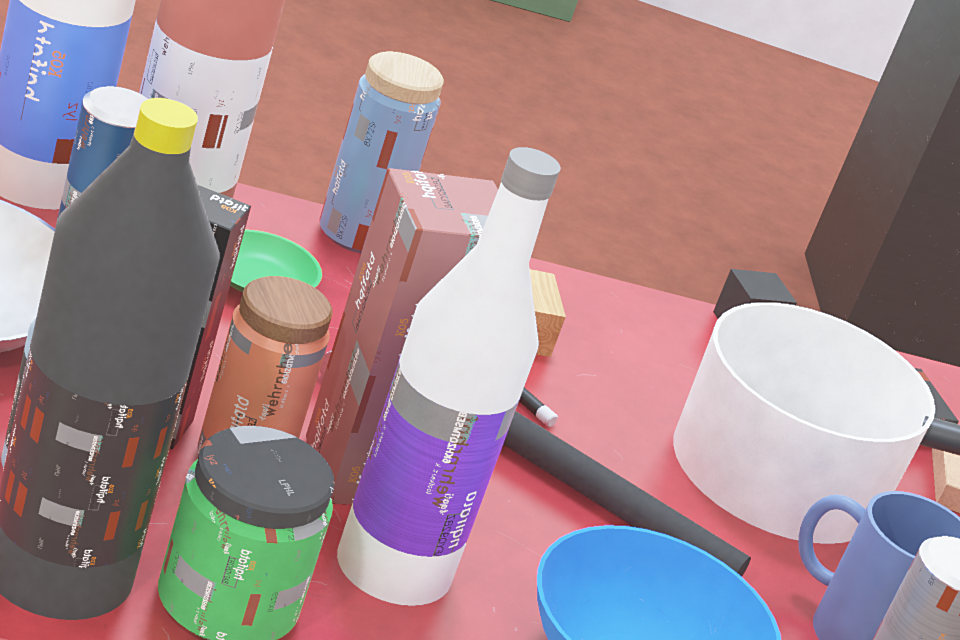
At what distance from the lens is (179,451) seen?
1.34 metres

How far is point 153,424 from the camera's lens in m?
1.12

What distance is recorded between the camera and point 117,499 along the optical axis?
1.14 metres

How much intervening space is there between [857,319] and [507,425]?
236.3cm

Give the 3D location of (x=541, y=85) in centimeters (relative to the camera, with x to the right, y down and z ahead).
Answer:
(12.4, -47.4, 414.3)

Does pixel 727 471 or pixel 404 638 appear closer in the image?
pixel 404 638

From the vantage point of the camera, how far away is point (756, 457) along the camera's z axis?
4.729 feet

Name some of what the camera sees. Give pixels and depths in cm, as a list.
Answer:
- bottle (106, 375): 108.8 cm

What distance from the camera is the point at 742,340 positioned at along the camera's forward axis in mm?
1554

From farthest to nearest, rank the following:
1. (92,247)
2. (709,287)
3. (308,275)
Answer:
1. (709,287)
2. (308,275)
3. (92,247)

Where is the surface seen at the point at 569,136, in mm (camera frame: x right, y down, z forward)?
(174, -356, 3979)

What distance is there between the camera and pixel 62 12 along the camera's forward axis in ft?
4.79

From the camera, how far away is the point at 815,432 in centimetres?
141.5

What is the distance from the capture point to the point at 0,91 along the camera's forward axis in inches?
59.49

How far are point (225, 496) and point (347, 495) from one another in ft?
0.66

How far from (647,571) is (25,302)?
467 millimetres

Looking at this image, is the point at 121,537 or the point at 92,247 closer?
the point at 92,247

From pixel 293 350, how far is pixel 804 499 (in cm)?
40.0
